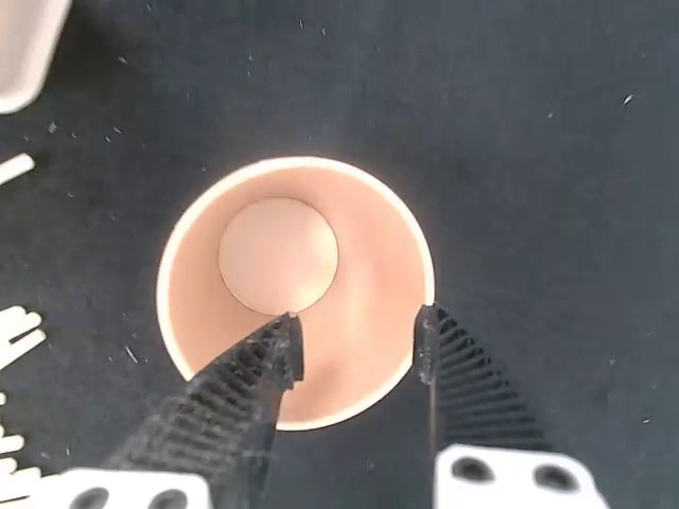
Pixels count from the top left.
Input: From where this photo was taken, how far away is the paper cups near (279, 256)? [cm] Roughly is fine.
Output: 22 centimetres
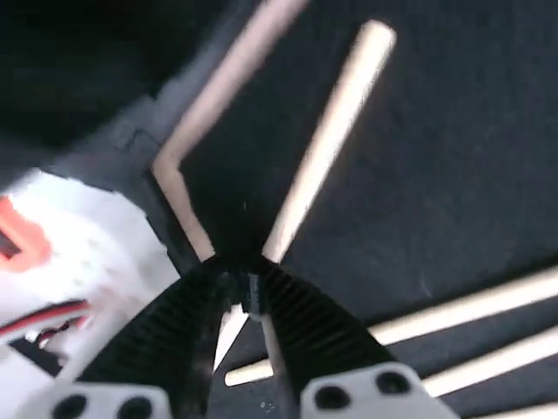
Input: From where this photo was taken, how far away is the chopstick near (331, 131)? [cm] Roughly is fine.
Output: 10 centimetres
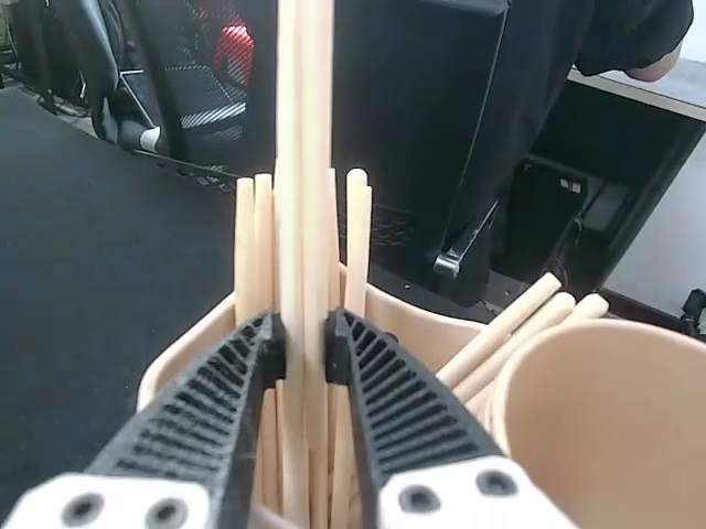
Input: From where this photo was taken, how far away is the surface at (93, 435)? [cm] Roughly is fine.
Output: 26 centimetres
